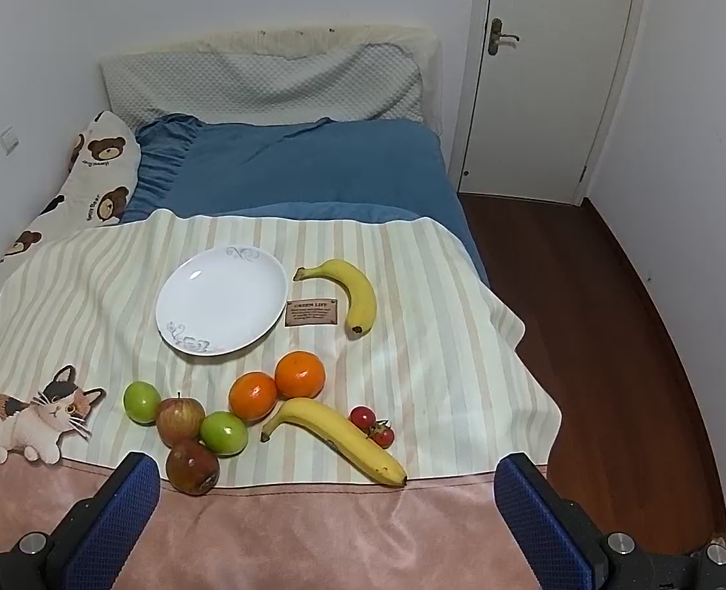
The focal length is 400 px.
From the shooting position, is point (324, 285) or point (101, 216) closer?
point (324, 285)

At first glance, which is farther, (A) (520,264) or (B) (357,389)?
(A) (520,264)

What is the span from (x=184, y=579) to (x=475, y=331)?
44.6cm

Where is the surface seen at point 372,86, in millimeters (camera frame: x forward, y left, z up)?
(1630, -57, 936)

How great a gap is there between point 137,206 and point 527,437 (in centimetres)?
139.5

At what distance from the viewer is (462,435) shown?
421 mm

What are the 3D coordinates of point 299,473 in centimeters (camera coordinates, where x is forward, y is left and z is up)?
(40.0, 6.7, -19.2)

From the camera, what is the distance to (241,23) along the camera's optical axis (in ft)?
4.676

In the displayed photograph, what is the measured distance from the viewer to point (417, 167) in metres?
1.416

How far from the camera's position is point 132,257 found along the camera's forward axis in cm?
60.7

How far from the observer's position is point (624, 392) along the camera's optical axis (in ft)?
4.520

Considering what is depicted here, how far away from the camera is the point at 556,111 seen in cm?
179.5

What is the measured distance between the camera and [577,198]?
2.198 meters

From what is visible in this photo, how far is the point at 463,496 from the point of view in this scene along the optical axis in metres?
0.381

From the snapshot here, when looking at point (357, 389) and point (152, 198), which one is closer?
point (357, 389)

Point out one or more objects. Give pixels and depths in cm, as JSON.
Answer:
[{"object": "white plate", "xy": [223, 301], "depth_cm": 57.3}, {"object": "door", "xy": [544, 44], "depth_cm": 153.3}, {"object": "banana", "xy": [351, 291], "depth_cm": 55.4}]

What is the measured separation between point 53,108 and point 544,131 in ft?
7.585

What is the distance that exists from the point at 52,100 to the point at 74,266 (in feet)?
3.807
